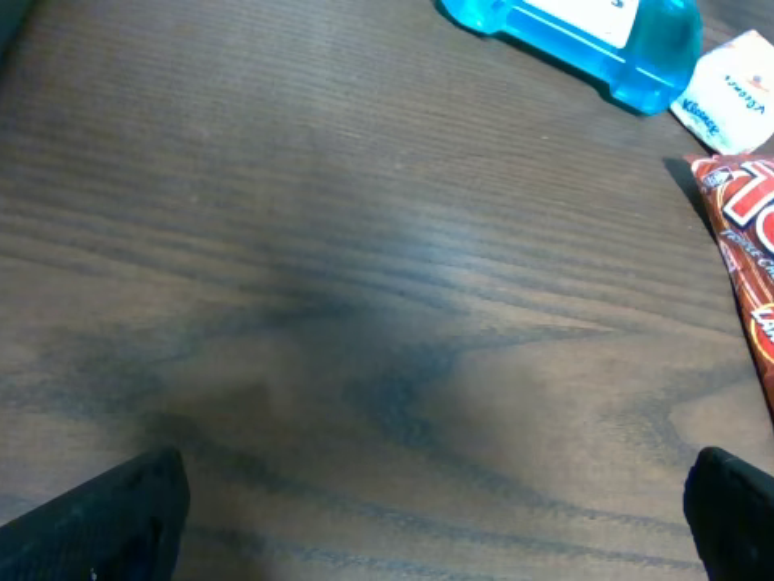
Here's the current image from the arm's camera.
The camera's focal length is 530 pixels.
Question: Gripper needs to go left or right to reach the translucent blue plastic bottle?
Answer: right

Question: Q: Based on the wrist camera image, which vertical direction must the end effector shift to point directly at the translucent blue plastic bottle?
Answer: up

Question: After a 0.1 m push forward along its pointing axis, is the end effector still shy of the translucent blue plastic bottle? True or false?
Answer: true

